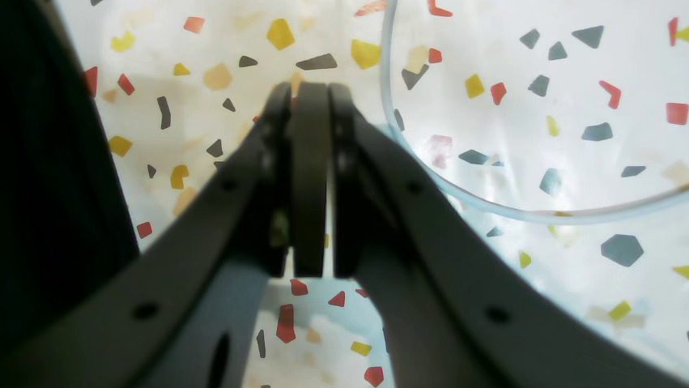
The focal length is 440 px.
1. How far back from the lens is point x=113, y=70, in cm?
About 19.6 centimetres.
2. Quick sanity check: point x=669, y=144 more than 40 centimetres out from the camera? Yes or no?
No.
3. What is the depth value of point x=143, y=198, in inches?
About 8.4 inches.
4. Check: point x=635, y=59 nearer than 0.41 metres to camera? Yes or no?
Yes.
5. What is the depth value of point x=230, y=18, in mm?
About 182 millimetres.
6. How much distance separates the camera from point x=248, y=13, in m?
About 0.180 metres.
